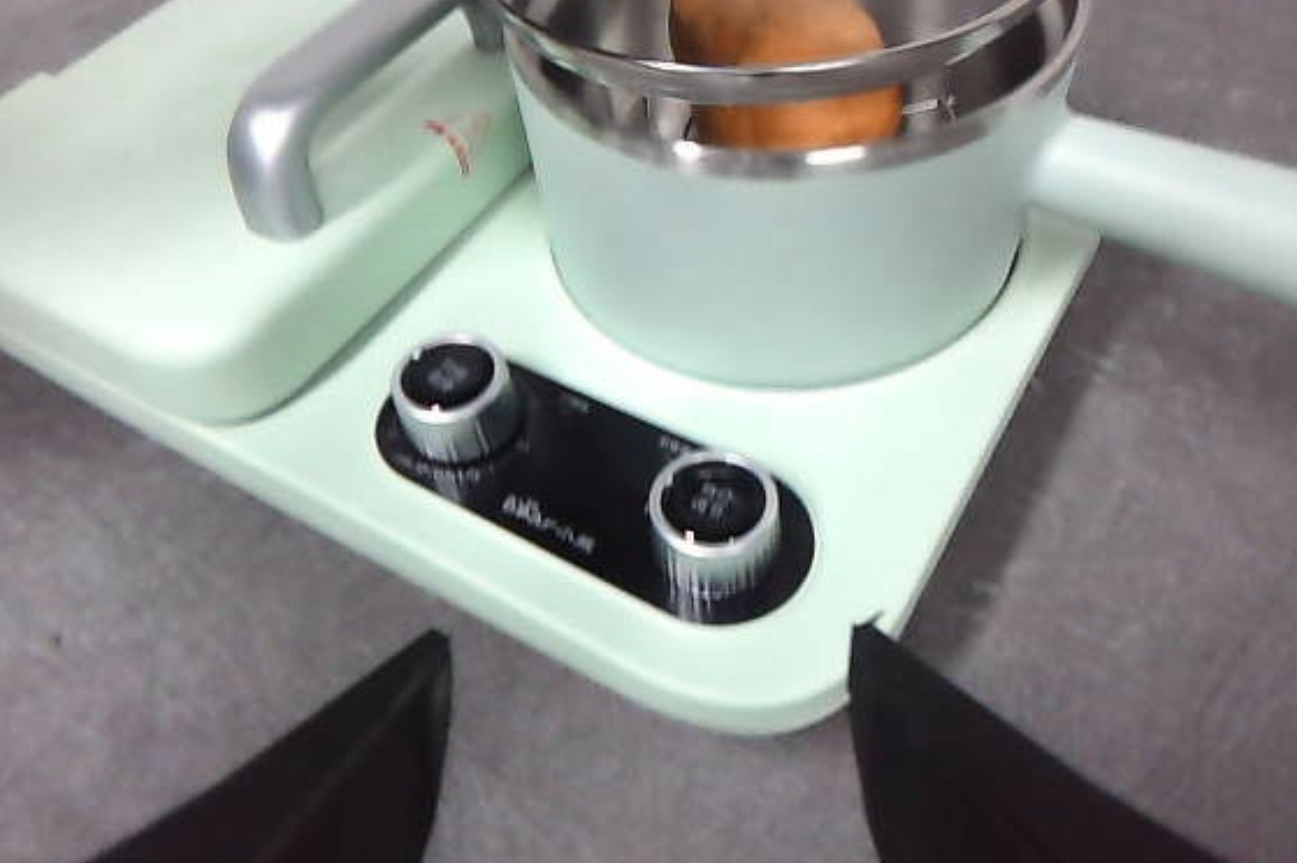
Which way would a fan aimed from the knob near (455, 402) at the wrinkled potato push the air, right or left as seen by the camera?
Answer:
right
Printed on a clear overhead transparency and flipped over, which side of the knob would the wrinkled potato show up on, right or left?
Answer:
left
